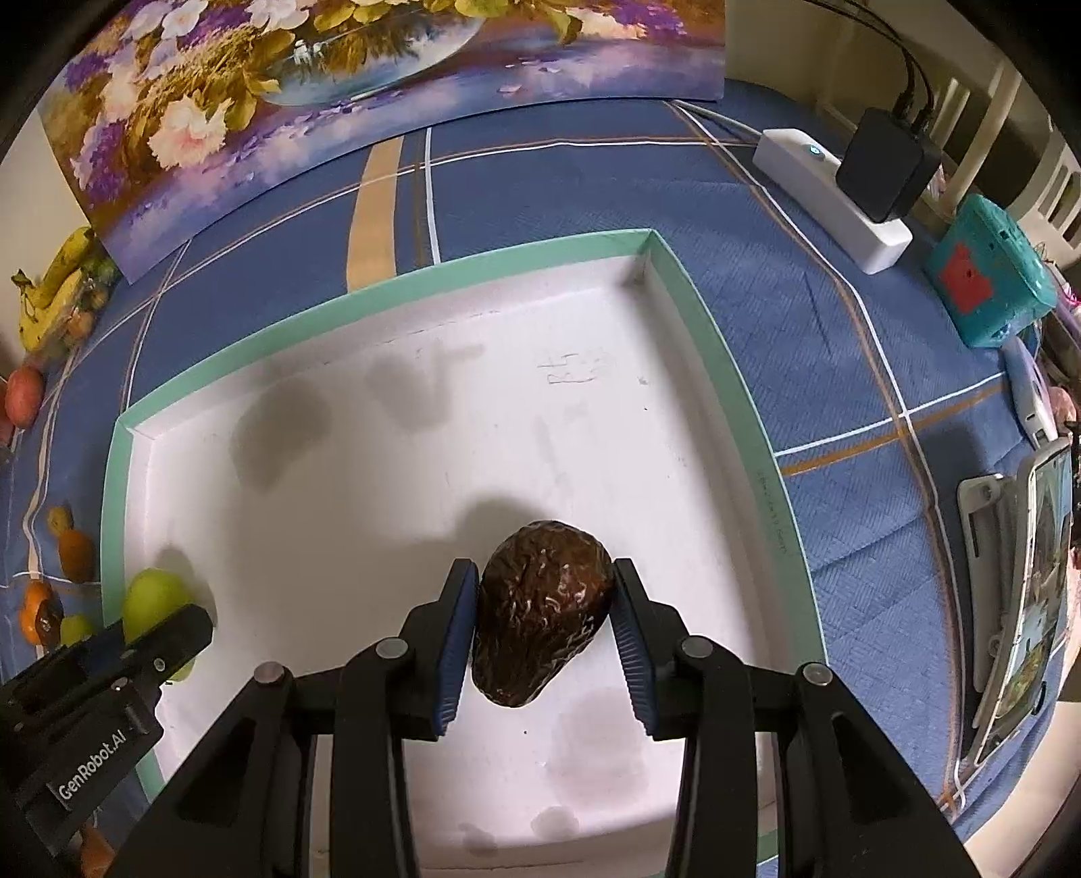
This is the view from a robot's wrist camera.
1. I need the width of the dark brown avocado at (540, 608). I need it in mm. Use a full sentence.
Edge to edge, the dark brown avocado at (540, 608) spans 33 millimetres.
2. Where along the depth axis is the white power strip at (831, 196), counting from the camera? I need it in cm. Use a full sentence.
The white power strip at (831, 196) sits 16.1 centimetres from the camera.
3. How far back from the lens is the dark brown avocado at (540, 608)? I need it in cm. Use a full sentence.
The estimated depth of the dark brown avocado at (540, 608) from the camera is 9.8 centimetres.
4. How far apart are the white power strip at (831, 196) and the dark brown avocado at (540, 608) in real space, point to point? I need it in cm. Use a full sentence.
The straight-line distance between the white power strip at (831, 196) and the dark brown avocado at (540, 608) is 26.8 centimetres.
